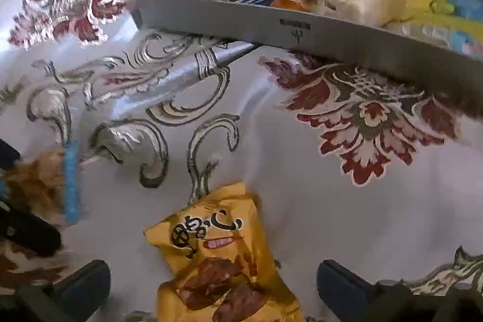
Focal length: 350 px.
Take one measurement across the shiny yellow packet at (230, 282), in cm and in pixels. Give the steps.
True span ≈ 5.4 cm
Opposite edges: (157, 313), (274, 264)
Span in the image = √((274 − 157)² + (313 − 264)²) = 127 px
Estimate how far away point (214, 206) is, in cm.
16.1
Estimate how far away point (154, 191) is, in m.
0.208
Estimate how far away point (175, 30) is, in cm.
30.9
